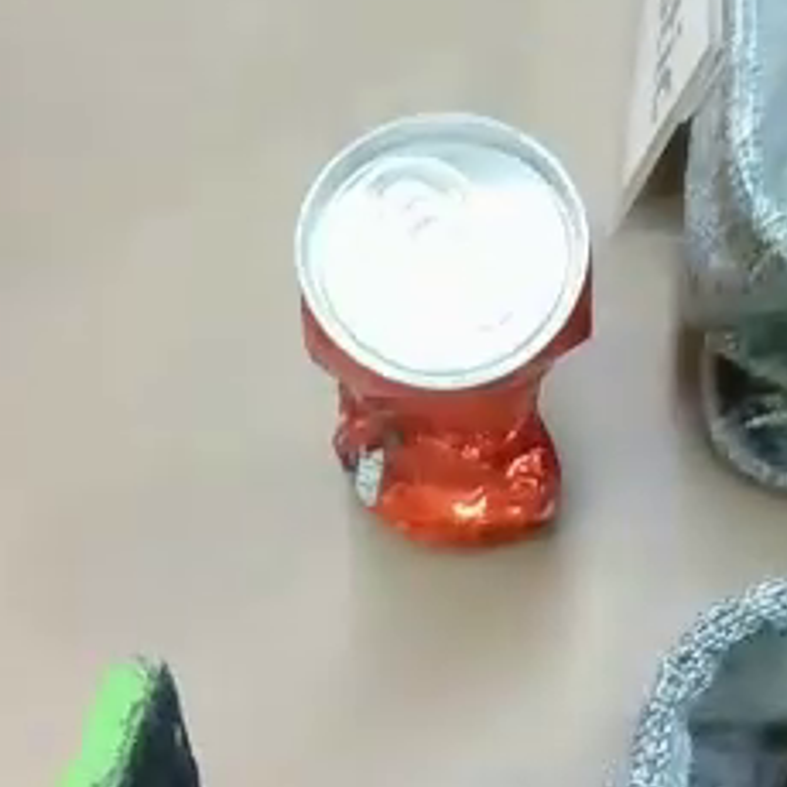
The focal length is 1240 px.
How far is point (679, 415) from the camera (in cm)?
31.6
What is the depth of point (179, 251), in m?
0.38
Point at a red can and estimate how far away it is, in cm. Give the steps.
Position in the image: (443, 237)
Opposite edges: (306, 328), (590, 328)
Apparent size = 590 - 306 = 284 px
Actual size ≈ 5.1 cm
Distance = focal length * actual size / apparent size = 1240 * 5.1 / 284 = 22.3 cm
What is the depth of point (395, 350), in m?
0.21
